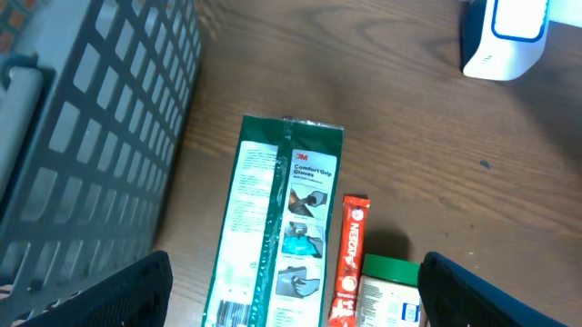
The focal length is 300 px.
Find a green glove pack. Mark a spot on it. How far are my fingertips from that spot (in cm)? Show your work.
Where the fingertips would meet: pixel (290, 268), depth ≈ 9.5 cm
Green glove pack: pixel (267, 282), depth ≈ 34.3 cm
Forward = object depth − fingertip depth = 34.3 − 9.5 = 24.8 cm
Right of the fingertips ≈ -2.9 cm
Down from the fingertips ≈ 10.5 cm
Total distance = √(forward² + right² + down²) = √(24.8² + (-2.9)² + 10.5²) = 27.1 cm
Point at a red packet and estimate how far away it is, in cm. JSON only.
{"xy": [356, 204], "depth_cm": 37.9}
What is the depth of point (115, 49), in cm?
18.3
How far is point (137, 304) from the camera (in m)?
0.080
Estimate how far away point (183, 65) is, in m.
0.327
